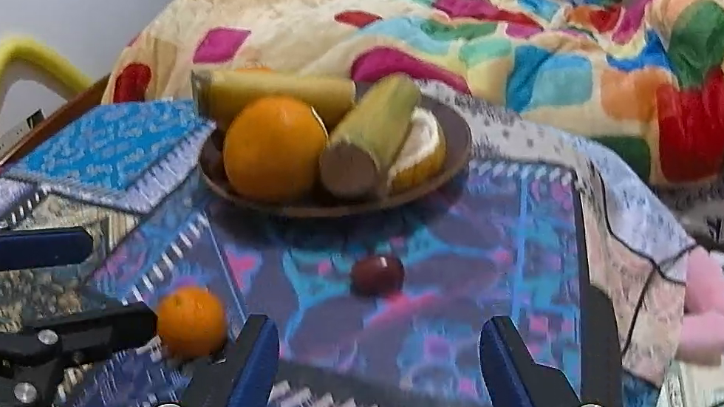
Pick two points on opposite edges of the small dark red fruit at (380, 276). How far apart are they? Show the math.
Real span ≈ 2.7 cm
Edge pixels: (349, 276), (404, 276)
Span in the image = 404 - 349 = 55 px
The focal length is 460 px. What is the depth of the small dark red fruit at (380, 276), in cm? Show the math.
Depth = focal length · real span / span in the image = 460 · 2.7 / 55 = 22.6 cm
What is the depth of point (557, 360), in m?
0.190
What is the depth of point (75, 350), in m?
0.121
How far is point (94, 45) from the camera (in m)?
1.324
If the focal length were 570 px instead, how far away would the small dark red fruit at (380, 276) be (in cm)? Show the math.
Depth = focal length · real span / span in the image = 570 · 2.7 / 55 = 28.0 cm
